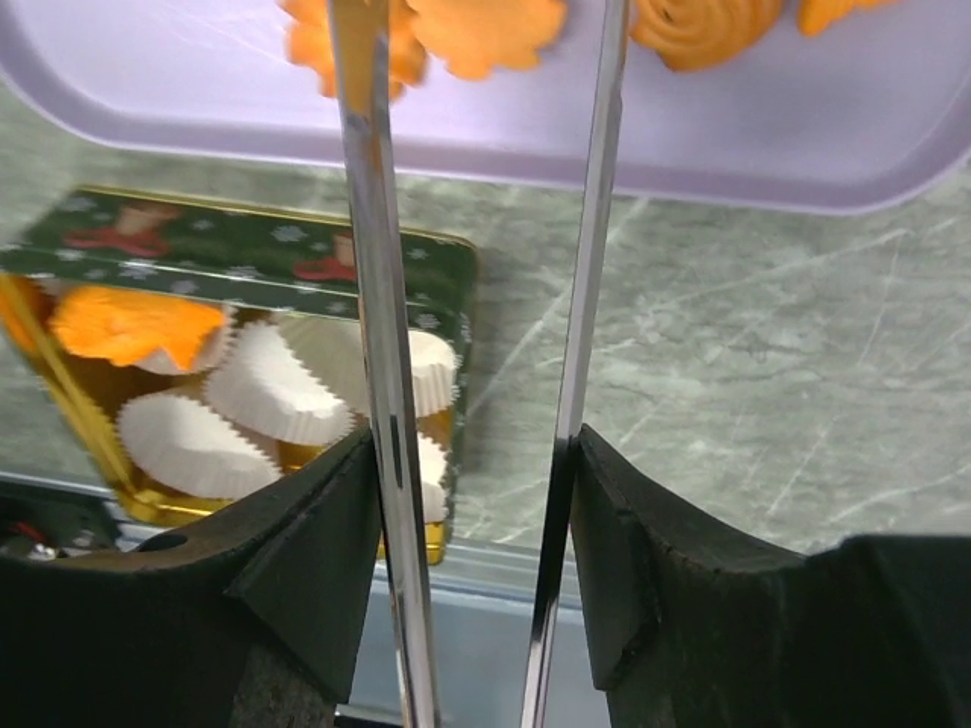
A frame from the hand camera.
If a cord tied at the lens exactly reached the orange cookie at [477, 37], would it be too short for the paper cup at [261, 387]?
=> yes
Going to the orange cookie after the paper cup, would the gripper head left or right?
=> right
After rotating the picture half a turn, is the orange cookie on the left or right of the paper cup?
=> left
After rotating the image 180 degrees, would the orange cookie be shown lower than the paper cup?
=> yes
